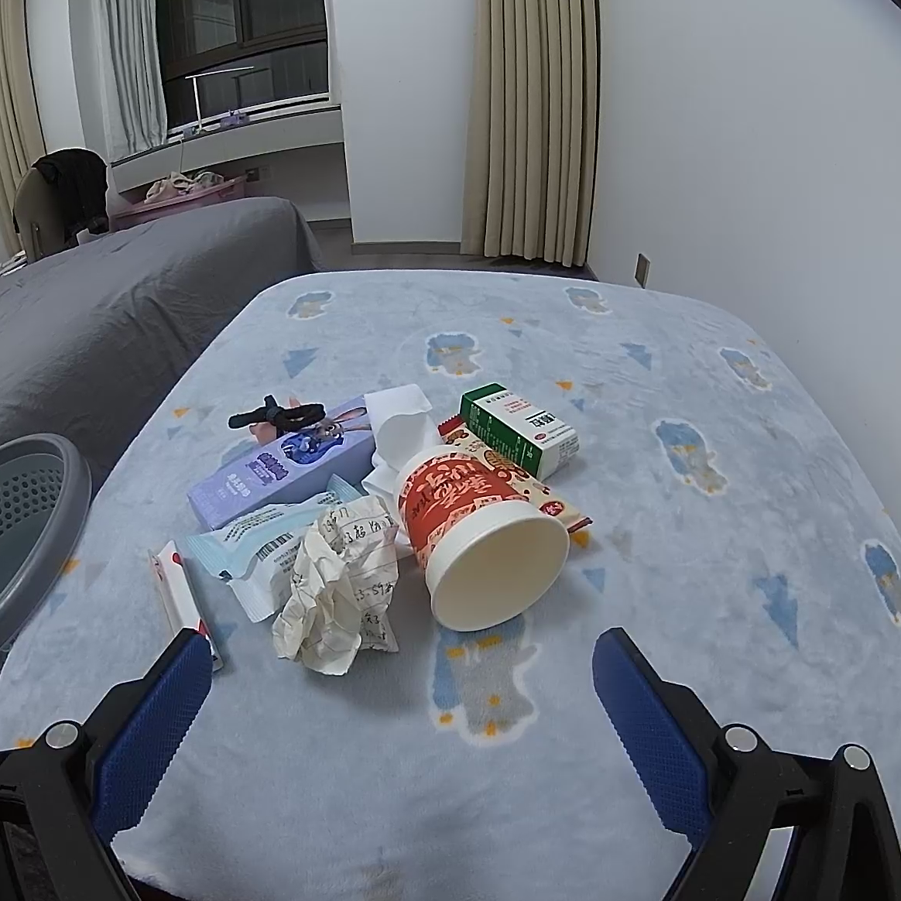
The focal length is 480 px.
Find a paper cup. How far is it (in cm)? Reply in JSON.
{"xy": [488, 549], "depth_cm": 20.4}
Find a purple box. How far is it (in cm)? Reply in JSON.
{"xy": [290, 470], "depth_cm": 28.0}
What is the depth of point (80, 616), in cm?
24.6
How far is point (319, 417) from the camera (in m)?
0.300
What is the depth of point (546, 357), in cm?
42.2
